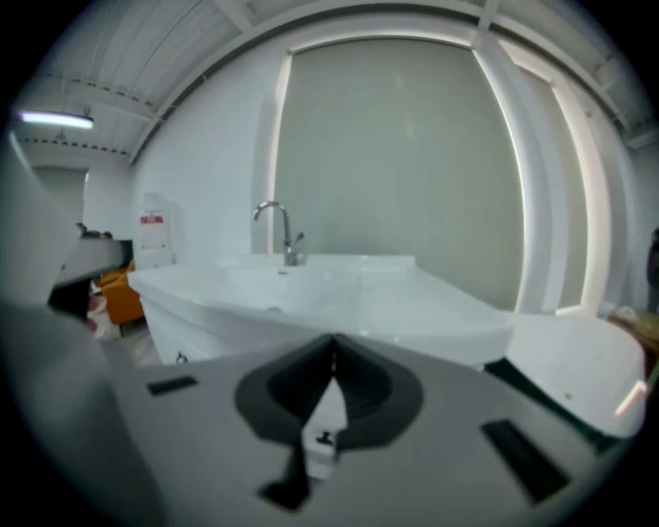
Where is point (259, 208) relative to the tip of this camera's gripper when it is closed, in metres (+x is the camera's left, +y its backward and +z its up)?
(0.270, -0.446, 0.253)

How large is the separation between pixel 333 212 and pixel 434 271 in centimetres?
59.0

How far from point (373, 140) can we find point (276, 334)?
0.92 m

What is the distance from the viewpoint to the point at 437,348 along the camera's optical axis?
0.439ft

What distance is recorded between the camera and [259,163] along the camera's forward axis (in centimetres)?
73.2

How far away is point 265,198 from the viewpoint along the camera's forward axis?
2.666 feet

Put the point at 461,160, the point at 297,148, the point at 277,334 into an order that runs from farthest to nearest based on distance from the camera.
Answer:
the point at 297,148 → the point at 461,160 → the point at 277,334

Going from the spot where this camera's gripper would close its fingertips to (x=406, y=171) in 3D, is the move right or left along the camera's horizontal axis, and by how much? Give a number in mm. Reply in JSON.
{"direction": "right", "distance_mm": 373}

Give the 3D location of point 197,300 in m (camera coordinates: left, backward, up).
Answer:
(0.222, -0.204, -0.066)

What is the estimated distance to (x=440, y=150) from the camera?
59.3 centimetres

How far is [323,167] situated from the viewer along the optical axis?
0.76 m

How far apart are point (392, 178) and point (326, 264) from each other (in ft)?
1.73

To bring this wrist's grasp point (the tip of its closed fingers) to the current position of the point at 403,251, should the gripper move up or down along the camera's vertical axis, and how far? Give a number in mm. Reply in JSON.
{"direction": "up", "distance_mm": 94}

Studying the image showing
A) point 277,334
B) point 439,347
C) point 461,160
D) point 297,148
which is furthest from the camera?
point 297,148

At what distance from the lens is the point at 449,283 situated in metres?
0.67

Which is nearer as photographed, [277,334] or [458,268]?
[277,334]

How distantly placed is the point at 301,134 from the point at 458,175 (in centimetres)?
90.0

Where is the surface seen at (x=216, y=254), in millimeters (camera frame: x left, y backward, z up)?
(714, -835, 32)

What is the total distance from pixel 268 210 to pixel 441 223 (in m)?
0.93

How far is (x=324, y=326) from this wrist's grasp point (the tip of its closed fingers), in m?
0.06

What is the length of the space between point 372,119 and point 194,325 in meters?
1.11

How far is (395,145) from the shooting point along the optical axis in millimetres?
651

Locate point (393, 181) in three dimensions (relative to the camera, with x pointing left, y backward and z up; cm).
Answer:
(-30.4, -68.2, 38.4)

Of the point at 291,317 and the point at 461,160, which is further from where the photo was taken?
the point at 461,160

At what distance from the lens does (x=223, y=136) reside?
73.4 cm

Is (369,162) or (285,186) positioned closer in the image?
(369,162)

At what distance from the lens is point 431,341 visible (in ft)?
0.44
